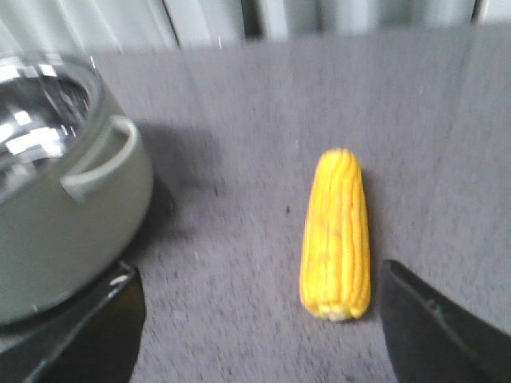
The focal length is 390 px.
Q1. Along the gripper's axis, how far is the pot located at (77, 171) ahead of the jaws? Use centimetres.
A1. ~16.6 centimetres.

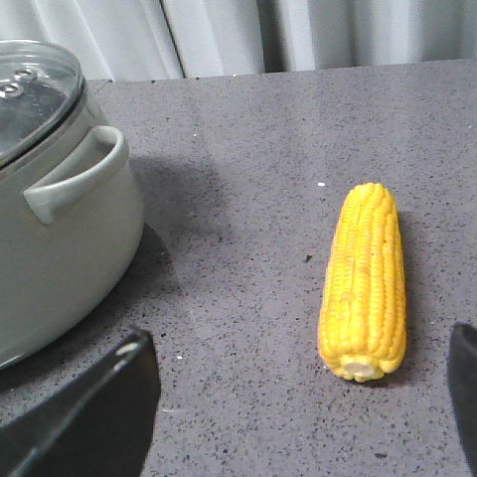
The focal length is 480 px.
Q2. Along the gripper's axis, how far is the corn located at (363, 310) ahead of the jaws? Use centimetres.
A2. ~14.3 centimetres.

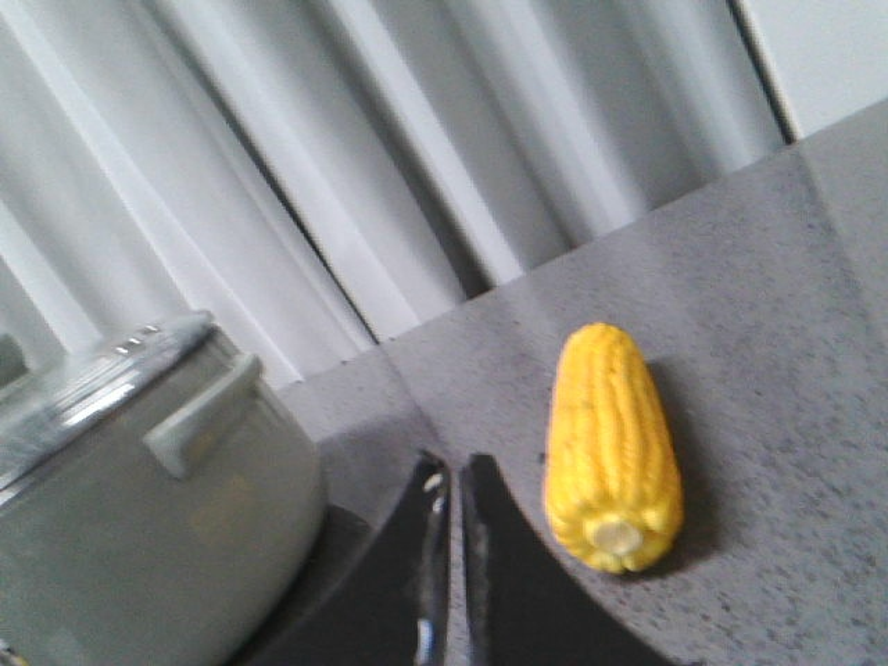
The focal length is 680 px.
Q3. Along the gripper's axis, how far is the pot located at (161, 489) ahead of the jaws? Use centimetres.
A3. ~17.3 centimetres.

